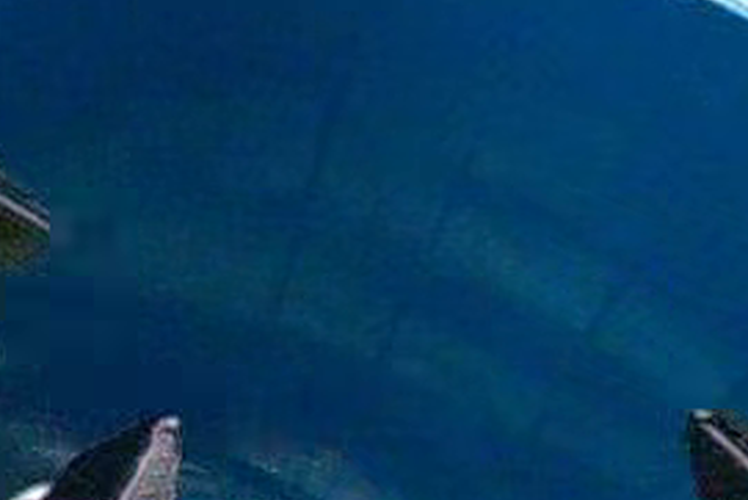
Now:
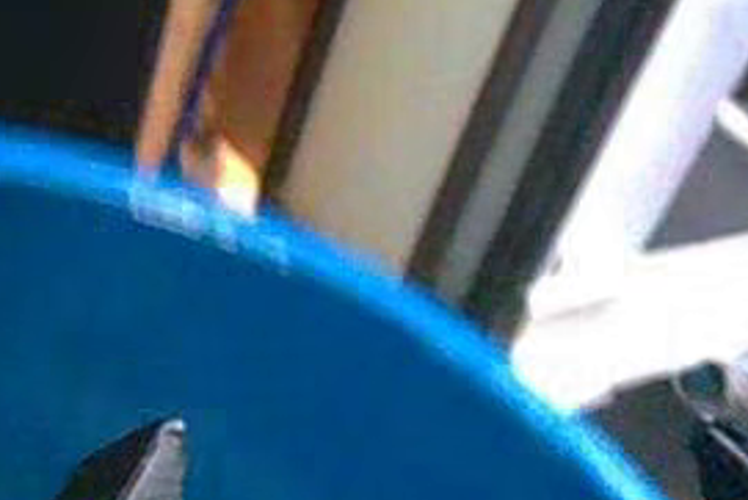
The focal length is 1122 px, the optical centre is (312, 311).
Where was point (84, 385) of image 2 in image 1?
[482, 111]
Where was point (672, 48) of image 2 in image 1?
out of view
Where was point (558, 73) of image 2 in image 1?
out of view
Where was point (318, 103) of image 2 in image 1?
out of view
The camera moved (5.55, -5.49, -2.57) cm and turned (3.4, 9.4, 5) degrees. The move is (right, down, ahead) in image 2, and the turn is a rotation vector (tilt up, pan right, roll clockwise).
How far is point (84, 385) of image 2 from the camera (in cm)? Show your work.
In image 1: (482, 111)
Lens distortion: small
Without the rotation = (482, 111) rotated by (-3.4, -9.4, -5) degrees = (281, 175)
Shift in y = 175 - 385 = -210 px
Pixels from centre = 175 - 311 = -136 px
Depth = (focal length · move down - pixels from centre · move ahead) / shift = (1122 · (-5.49) - (-136) · (-2.57)) / (-210) = (-6159.78 - 349.52) / (-210) = -6509.3 / (-210) = 31.0 cm
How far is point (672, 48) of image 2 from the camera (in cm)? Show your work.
In image 1: out of view, so can't triangulate
Depth ≈ 111.0 cm
